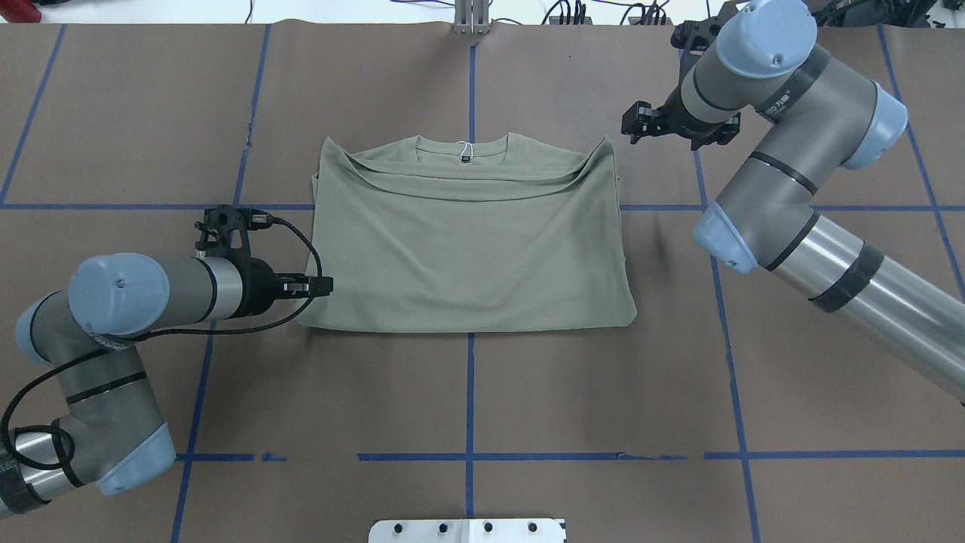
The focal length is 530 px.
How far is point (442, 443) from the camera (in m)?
0.764
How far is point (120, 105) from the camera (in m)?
0.969
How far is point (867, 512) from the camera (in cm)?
73.7
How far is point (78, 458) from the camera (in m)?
0.518
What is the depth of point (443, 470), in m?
0.753
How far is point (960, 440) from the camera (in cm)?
77.5
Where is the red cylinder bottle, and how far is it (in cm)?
(14, 11), 112.2 cm
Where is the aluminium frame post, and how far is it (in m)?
(471, 16), 0.991 m
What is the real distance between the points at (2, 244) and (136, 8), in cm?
64.1
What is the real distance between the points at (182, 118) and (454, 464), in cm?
77.6
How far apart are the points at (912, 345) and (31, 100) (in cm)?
137.2
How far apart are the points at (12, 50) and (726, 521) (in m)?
1.472
